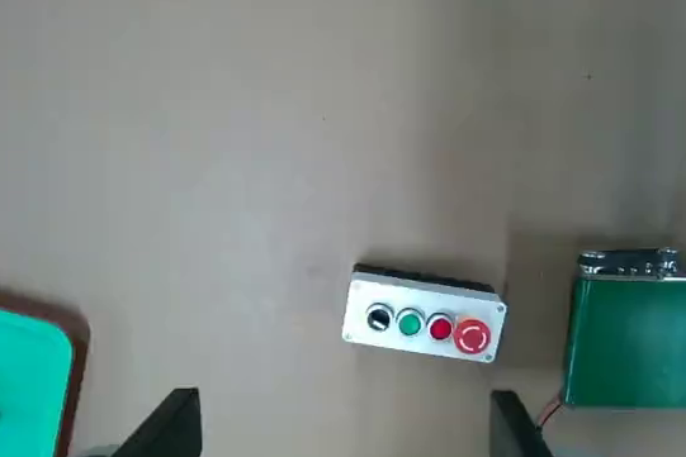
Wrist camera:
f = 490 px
tool tip to the control box at x=424, y=324, distance please
Report lengths in cm. Roughly is fine.
Answer:
About 38 cm.
